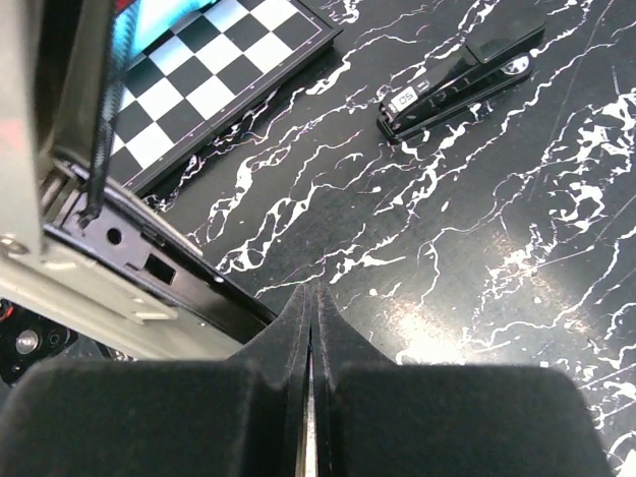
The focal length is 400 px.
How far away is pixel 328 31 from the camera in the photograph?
383mm

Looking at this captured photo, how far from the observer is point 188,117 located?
37.4 centimetres

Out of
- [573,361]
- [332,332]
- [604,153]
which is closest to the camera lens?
[332,332]

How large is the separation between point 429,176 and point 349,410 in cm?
33.6

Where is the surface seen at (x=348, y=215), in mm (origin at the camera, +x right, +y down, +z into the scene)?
(26, -20, 347)

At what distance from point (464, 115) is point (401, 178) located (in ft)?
0.28

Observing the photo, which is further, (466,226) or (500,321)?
(466,226)

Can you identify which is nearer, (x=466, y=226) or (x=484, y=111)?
(x=466, y=226)

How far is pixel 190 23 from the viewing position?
16.02 inches

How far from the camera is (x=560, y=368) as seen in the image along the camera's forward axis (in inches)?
11.46

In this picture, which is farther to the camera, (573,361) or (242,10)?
(242,10)

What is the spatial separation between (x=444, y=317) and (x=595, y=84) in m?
0.25

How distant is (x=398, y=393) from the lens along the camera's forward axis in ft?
0.10

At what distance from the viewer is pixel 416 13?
402mm

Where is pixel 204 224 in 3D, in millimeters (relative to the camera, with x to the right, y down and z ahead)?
(-104, -13, 363)

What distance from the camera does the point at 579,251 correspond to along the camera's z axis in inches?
12.36

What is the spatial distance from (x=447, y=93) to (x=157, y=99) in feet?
0.88

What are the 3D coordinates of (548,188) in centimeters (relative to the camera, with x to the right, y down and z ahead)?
(19.3, -4.2, 33.2)

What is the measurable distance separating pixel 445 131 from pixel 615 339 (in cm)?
21.1

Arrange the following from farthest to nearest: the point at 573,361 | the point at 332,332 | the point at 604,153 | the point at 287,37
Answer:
the point at 287,37 → the point at 604,153 → the point at 573,361 → the point at 332,332

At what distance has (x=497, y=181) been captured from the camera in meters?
0.34

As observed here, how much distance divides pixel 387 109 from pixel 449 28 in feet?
0.43

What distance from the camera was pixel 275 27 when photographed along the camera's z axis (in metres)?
0.39
